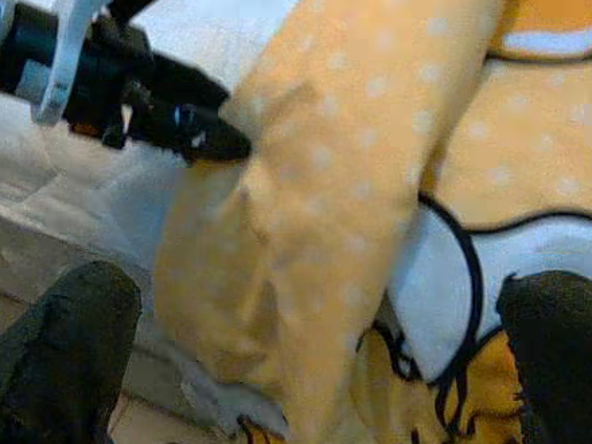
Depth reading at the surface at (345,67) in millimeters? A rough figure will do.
296 millimeters.
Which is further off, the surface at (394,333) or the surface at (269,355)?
The surface at (269,355).
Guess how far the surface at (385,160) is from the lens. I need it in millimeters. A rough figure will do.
274 millimeters.
